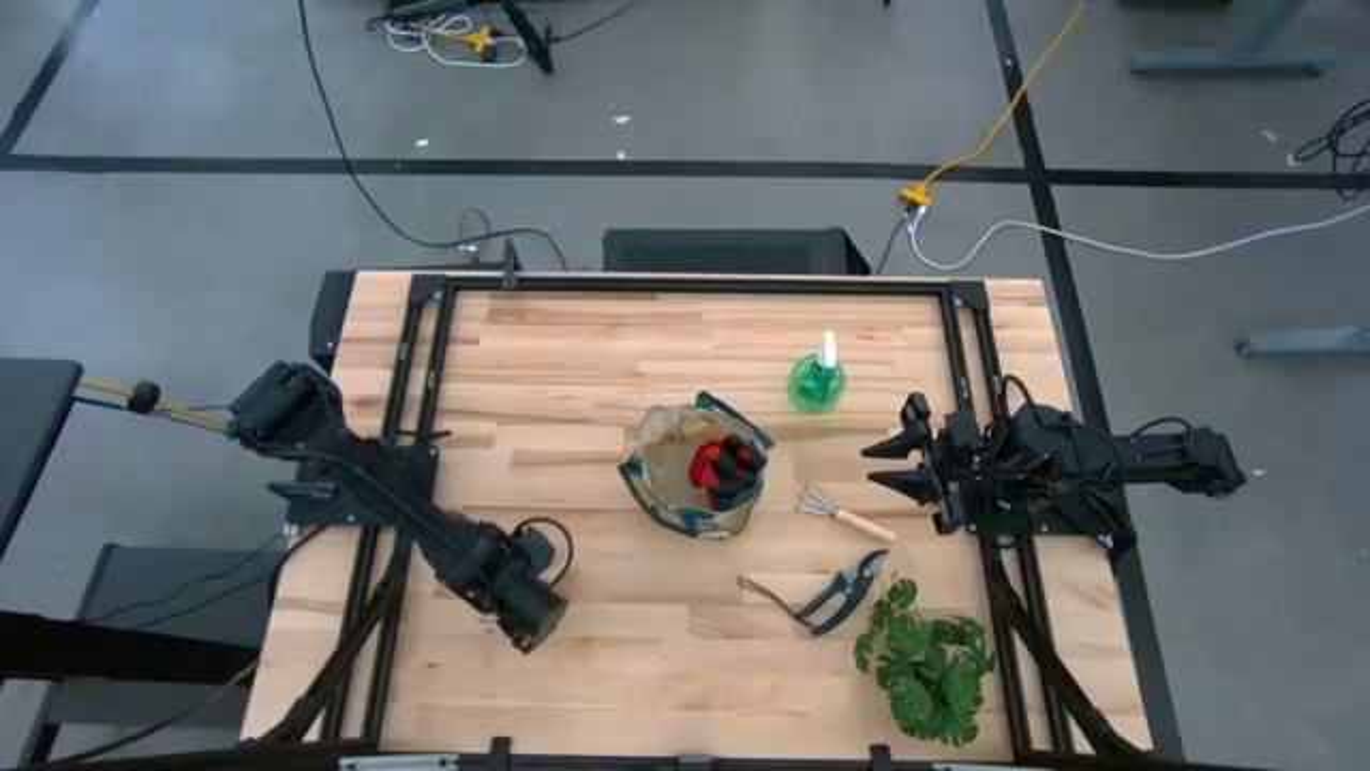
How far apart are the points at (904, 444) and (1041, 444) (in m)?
0.159
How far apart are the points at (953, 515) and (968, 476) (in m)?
0.082
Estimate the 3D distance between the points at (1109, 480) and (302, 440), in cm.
100.2
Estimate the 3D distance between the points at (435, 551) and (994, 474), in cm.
66.0
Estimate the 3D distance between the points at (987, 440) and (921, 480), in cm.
10.7
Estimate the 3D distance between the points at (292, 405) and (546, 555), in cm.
35.8
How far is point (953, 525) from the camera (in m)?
0.800
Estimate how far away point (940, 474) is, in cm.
83.3
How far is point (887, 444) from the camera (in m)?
0.861
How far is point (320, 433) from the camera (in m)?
0.650
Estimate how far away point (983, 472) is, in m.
0.842
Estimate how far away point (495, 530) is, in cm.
74.6
